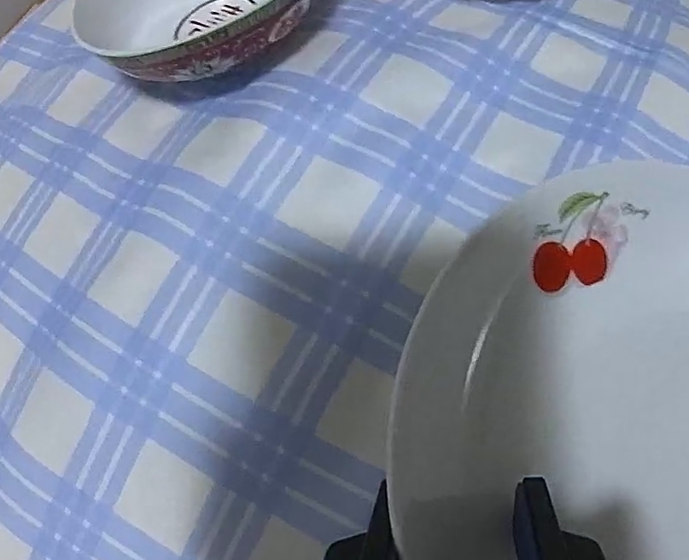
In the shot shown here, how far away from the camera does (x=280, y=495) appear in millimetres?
153

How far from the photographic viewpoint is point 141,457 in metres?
0.159

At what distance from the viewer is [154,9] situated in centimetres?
22.0

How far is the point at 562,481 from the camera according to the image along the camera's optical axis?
4.63 inches

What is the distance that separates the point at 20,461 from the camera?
159 mm

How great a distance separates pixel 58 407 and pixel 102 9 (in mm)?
165

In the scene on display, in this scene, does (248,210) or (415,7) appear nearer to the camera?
(248,210)

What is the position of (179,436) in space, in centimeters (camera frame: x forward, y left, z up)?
(16.2, 5.6, -4.8)

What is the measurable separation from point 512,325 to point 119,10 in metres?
0.218

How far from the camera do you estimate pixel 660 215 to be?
14.3 centimetres

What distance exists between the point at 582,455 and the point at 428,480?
0.049m

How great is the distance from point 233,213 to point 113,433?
0.086 m

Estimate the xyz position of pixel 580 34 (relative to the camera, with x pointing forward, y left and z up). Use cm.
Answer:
(21.3, -10.3, 12.1)

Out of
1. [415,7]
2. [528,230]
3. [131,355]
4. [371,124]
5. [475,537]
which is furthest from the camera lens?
[415,7]

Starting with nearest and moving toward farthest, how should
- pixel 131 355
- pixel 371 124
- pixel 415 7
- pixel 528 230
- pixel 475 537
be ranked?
pixel 475 537 → pixel 528 230 → pixel 131 355 → pixel 371 124 → pixel 415 7

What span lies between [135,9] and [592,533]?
274 millimetres

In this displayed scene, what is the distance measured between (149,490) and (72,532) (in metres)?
0.036

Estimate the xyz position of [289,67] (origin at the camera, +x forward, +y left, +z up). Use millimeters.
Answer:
(210, 27, 90)

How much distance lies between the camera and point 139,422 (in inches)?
6.43

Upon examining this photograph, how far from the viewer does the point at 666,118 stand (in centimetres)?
19.0

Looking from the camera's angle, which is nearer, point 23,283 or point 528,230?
point 528,230

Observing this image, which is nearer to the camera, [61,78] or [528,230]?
[528,230]

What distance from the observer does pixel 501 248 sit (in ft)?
0.434
